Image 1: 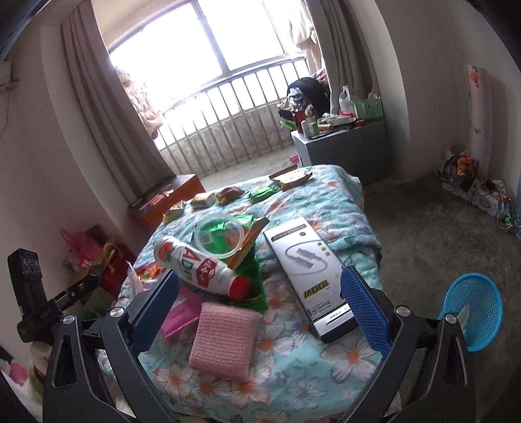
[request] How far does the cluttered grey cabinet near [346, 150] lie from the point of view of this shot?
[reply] Roughly 41.6 inches
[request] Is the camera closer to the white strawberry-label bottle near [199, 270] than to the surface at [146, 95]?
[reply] Yep
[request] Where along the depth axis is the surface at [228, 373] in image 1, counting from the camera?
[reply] Roughly 7.7 inches
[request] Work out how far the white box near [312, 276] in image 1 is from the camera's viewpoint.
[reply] Roughly 10.4 inches
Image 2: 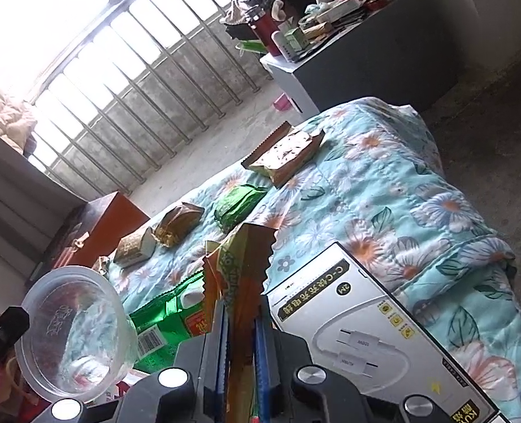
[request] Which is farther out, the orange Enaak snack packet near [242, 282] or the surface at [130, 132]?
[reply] The surface at [130, 132]
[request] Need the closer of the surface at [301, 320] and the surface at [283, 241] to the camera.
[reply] The surface at [301, 320]
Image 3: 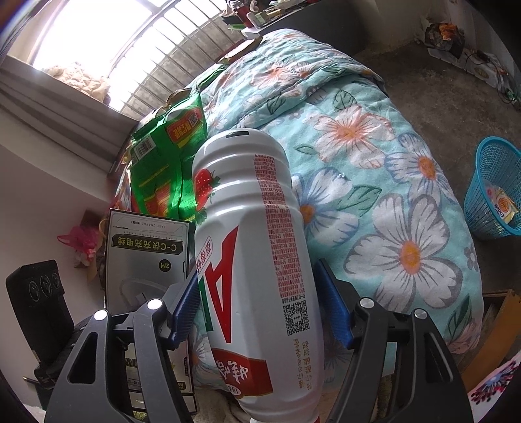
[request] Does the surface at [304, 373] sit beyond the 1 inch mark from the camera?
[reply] Yep
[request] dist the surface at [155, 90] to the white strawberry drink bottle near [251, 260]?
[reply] Roughly 99.8 inches
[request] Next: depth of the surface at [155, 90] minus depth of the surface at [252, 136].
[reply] Roughly 65.6 inches
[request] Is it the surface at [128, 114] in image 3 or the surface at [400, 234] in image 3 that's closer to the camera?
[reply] The surface at [400, 234] in image 3
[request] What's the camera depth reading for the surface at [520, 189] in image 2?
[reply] Roughly 28.3 inches
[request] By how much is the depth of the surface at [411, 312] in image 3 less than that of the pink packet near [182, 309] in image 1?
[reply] 8.2 inches
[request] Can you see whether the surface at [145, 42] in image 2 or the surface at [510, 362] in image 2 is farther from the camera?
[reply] The surface at [145, 42] in image 2
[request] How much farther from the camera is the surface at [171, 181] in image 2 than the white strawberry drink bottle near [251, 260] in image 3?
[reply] 80.8 inches
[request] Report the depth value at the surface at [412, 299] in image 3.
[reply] Roughly 3.1 inches
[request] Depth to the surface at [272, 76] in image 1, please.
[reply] Roughly 75.0 inches
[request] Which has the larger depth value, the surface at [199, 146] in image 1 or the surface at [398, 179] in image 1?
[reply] The surface at [199, 146] in image 1
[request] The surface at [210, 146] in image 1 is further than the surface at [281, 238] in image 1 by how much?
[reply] Roughly 80.2 inches
